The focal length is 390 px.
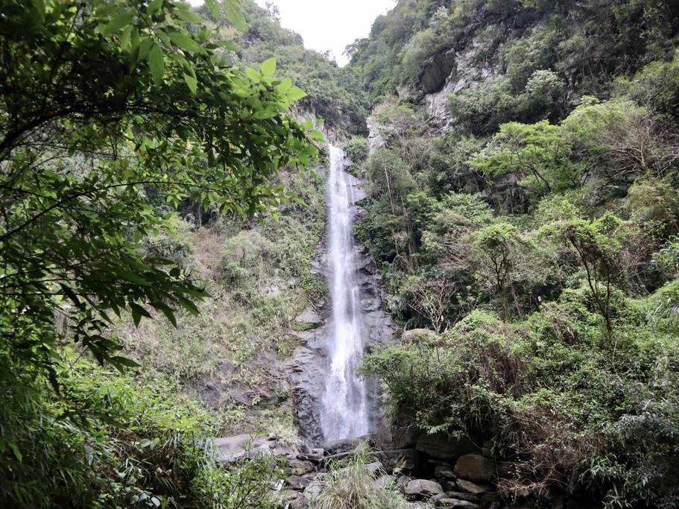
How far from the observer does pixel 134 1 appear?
1.18 metres

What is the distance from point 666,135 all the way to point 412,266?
24.8ft

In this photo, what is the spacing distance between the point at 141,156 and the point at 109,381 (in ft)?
6.69

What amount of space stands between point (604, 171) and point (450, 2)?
16.1m

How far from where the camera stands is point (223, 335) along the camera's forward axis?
481 inches

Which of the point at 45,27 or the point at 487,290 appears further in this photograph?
the point at 487,290

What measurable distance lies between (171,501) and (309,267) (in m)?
13.4

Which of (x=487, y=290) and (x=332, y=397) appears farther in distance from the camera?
(x=332, y=397)

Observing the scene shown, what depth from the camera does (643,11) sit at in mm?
12245

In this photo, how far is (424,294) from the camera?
1071 centimetres

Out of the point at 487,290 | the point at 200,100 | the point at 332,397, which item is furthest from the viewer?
the point at 332,397

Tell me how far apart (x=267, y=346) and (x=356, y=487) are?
8.23 m

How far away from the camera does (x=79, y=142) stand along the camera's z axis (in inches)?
69.3

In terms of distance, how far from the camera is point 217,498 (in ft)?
9.48

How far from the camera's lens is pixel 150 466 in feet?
8.83

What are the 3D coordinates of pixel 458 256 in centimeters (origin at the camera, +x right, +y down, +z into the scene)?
(312, 6, 1030)

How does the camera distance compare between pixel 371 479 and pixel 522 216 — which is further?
pixel 522 216

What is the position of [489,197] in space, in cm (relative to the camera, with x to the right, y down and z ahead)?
(530, -203, 1391)

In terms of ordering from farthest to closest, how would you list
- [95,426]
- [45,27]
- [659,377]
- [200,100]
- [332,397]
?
1. [332,397]
2. [659,377]
3. [95,426]
4. [200,100]
5. [45,27]

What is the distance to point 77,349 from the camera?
4175mm

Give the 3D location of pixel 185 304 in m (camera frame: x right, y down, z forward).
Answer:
(-0.51, 0.16, 1.28)

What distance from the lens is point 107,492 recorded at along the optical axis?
226 centimetres

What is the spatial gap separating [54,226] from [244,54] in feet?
84.1
